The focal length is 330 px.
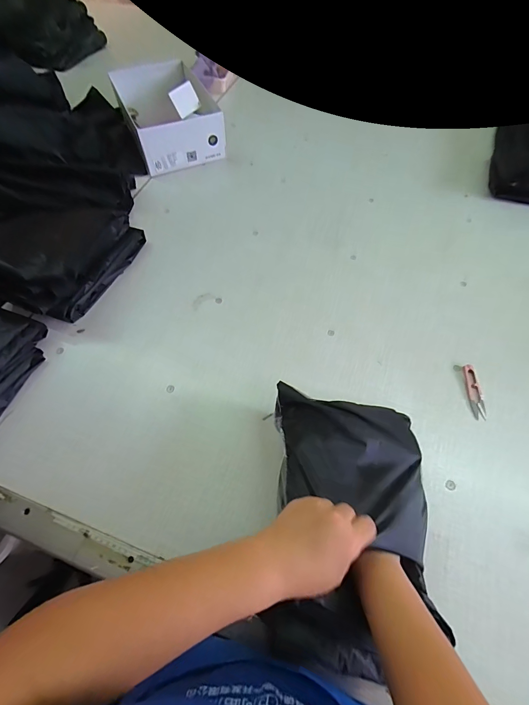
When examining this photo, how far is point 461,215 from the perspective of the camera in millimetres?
839

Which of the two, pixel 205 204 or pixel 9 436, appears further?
pixel 205 204

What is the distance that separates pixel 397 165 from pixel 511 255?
1.361 feet

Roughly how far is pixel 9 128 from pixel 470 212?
1.29 m

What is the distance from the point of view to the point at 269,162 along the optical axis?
0.98 meters

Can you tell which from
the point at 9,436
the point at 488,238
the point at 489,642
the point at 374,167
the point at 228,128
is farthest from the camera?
the point at 228,128

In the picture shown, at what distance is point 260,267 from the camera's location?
763mm

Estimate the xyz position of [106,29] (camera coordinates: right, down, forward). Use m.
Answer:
(-0.756, -1.543, 1.555)

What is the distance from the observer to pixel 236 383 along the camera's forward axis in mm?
601

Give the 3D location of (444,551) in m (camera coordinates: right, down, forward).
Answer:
(0.261, 0.289, 0.473)

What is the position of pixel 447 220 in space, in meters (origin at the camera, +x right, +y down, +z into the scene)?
(0.462, -0.333, 0.821)

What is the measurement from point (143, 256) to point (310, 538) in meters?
0.69

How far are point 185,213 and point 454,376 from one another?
74.3 centimetres

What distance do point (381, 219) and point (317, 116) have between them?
53.8 centimetres

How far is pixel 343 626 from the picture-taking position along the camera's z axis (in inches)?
14.35

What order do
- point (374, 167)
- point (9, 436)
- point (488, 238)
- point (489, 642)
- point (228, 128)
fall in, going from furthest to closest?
1. point (228, 128)
2. point (374, 167)
3. point (488, 238)
4. point (9, 436)
5. point (489, 642)

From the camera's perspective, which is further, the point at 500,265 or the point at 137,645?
the point at 500,265

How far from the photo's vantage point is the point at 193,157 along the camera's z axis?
0.96 meters

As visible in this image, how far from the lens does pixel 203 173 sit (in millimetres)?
967

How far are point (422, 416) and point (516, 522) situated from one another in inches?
7.59

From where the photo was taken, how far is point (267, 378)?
603mm

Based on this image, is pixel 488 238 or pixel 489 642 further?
pixel 488 238

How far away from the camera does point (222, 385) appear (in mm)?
601
